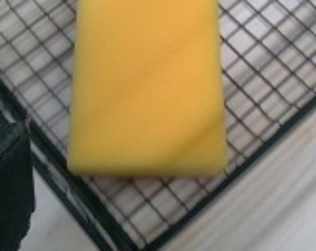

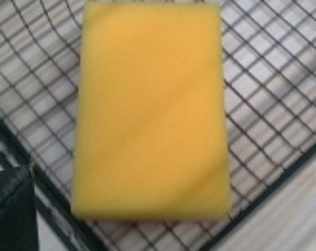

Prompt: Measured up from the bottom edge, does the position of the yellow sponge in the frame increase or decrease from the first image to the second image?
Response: decrease

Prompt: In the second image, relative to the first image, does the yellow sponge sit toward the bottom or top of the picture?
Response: bottom

